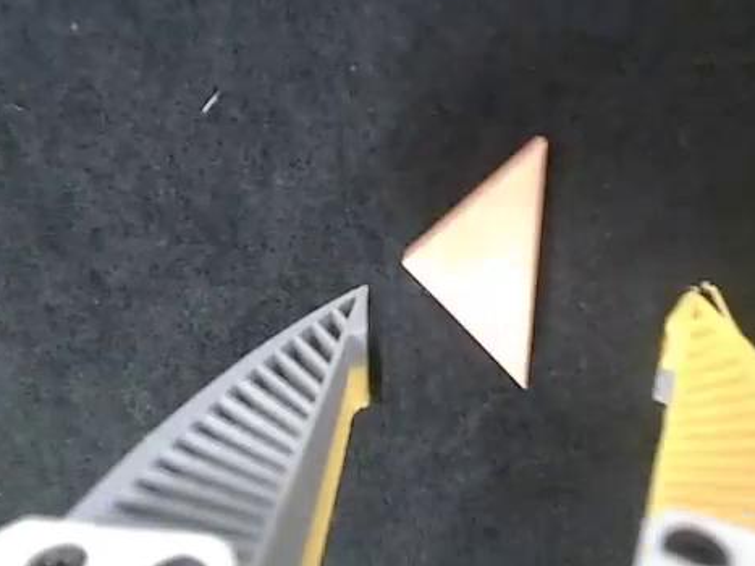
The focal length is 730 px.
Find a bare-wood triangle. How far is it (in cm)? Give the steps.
Pixel: (489, 257)
Endpoints: (404, 251), (537, 263)
Apparent size = √((537 - 404)² + (263 - 251)²) = 134 px
Actual size ≈ 2.6 cm
Distance = focal length × actual size / apparent size = 730 × 2.6 / 134 = 14.2 cm
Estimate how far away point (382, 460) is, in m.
0.158
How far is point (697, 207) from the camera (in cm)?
13.8
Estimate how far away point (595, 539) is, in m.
0.164
